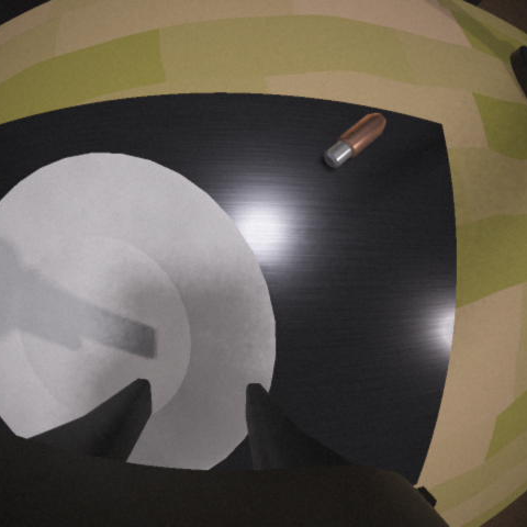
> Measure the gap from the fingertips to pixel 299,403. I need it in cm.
7.2cm.
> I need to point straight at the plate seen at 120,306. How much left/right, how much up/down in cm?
Left: 4.4cm and up: 3.1cm.
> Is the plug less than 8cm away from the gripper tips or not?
No.
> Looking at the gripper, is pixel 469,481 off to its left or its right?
Right.
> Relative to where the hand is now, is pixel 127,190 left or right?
Left.
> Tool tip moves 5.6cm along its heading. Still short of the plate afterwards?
No.
